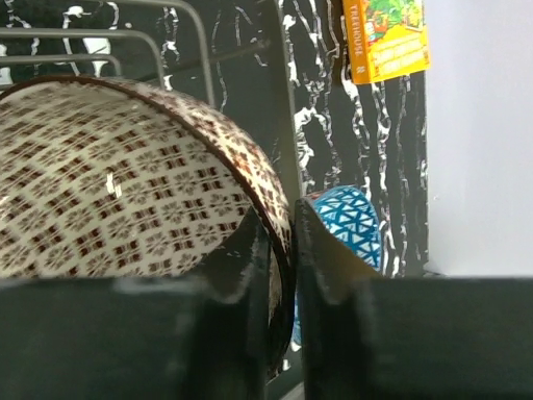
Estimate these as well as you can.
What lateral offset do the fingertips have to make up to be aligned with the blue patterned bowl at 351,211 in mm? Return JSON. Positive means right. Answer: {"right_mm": 52}
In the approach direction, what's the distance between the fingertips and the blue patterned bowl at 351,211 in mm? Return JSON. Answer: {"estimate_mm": 94}
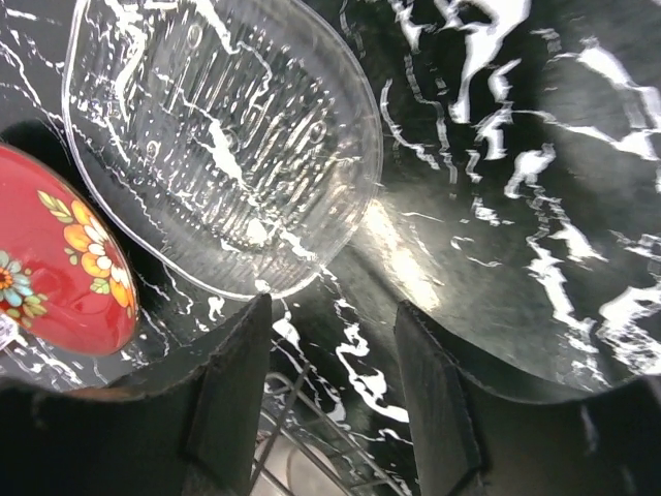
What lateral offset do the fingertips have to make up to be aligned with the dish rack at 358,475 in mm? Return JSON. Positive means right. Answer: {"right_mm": 20}
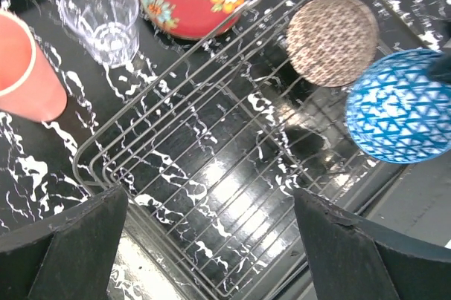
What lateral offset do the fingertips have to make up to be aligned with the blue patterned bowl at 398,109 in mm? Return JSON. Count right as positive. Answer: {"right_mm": 216}
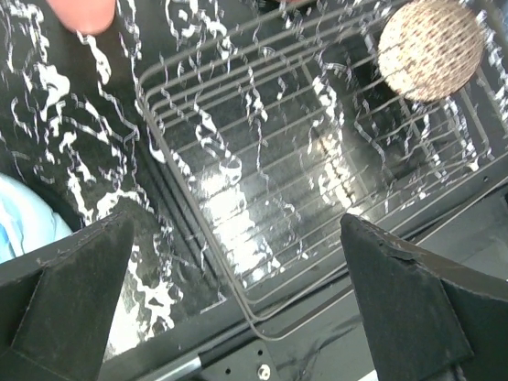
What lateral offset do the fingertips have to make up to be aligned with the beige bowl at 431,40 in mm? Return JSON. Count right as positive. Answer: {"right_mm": 215}
